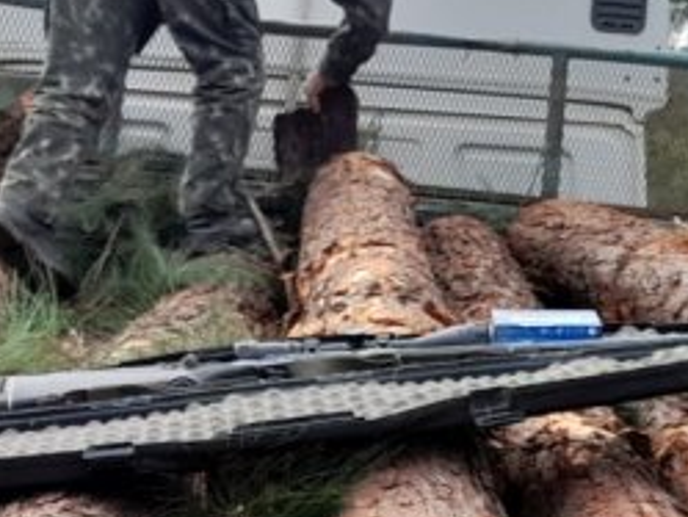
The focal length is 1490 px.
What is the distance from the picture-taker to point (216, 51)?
5.31m

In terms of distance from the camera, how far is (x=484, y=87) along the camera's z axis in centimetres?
636

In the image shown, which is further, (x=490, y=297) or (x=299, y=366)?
(x=490, y=297)

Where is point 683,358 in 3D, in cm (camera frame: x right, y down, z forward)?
(70, 21, 304)

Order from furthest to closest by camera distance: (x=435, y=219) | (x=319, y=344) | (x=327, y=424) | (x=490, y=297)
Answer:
(x=435, y=219), (x=490, y=297), (x=319, y=344), (x=327, y=424)

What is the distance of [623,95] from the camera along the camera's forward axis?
6247 mm

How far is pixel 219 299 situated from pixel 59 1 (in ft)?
4.85

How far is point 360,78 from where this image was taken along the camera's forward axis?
6.45m

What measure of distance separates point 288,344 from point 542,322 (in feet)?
1.90

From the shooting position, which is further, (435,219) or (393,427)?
(435,219)

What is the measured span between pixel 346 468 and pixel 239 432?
269mm

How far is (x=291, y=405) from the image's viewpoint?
291cm

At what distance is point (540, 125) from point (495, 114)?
0.20 meters

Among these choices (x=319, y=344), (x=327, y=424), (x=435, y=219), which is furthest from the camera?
(x=435, y=219)

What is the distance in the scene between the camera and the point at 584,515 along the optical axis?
2909 millimetres

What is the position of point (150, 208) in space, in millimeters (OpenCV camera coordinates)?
(-689, -179, 5407)

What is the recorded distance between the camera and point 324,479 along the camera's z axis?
2.91 m

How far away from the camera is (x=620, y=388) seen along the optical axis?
9.72ft

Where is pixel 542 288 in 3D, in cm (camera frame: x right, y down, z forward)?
(73, 11, 540)

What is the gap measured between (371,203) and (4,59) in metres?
2.19

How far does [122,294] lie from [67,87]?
83 cm

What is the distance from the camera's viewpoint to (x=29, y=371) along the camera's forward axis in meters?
3.82
